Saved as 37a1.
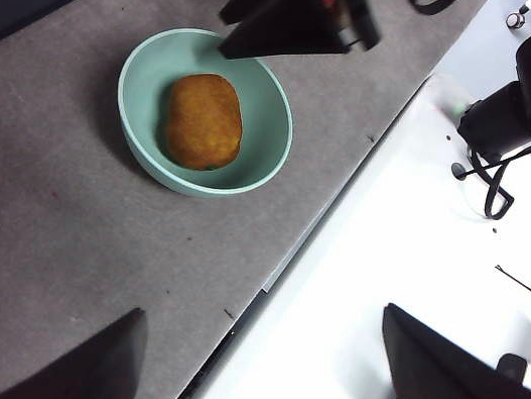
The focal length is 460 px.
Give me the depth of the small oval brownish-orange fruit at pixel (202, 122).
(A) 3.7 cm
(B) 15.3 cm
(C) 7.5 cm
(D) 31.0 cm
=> D
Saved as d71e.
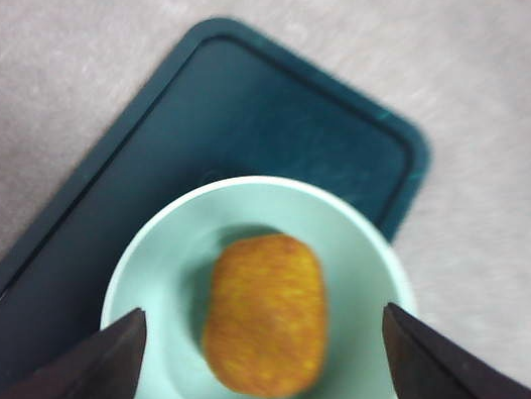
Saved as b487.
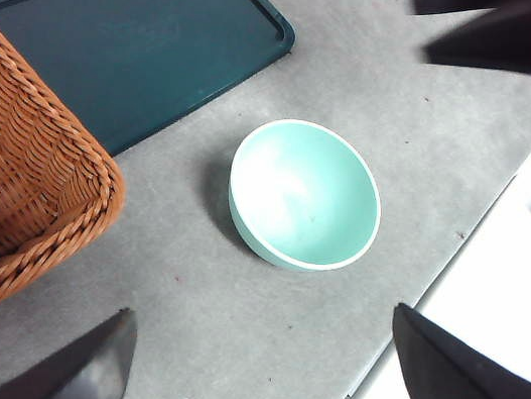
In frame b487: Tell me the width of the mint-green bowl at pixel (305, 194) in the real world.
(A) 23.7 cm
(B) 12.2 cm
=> B
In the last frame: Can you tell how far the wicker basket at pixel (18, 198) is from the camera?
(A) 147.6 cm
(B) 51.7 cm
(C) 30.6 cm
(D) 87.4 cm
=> C
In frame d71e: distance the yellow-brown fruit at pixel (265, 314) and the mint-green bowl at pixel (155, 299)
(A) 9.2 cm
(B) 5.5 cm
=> B
